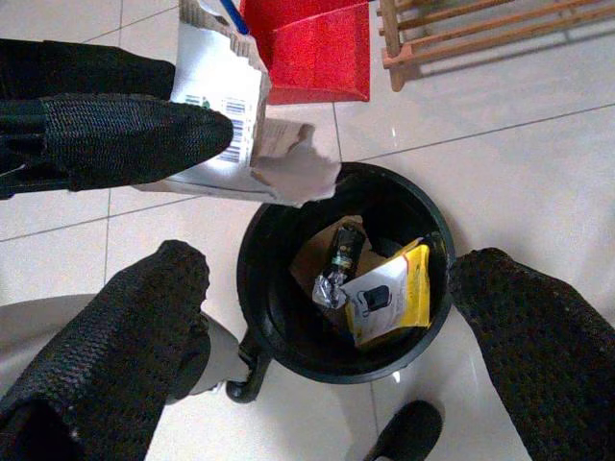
Input: How far does the camera sit from pixel x=460, y=94?
Output: 68.3 centimetres
Input: I want the depth gap: how far behind pixel x=86, y=433 is the small dark bottle seen at x=344, y=252?
Output: 56.3 centimetres
Input: Could you check which is nearer to the camera, pixel x=488, y=335 or the yellow packet seen at x=389, y=299?
Output: pixel x=488, y=335
Input: For pixel x=439, y=391 and pixel x=211, y=75, whose distance to the camera is larger?
Output: pixel x=439, y=391
Input: What's the z-distance of pixel x=604, y=132 from the camera?
Output: 60.4 centimetres
Input: How far does the yellow packet seen at x=389, y=299 sit from the small dark bottle seen at x=344, y=252?
Output: 10.7 centimetres
Input: Please report the distance between the lens and pixel x=470, y=17.
Output: 68.1 centimetres
Input: Measure pixel x=439, y=391 to pixel x=604, y=132, straight line.
Output: 48.2 centimetres
